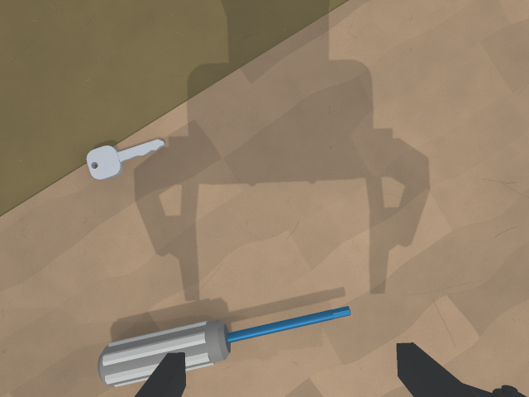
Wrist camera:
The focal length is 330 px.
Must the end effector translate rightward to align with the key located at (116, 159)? no
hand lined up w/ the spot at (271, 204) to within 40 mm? no
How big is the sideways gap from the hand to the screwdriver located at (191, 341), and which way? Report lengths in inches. 2.1 in left
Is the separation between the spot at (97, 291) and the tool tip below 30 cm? yes
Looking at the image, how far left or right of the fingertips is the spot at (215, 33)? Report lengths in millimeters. 44 mm left
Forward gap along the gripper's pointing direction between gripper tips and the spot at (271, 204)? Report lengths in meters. around 0.043 m
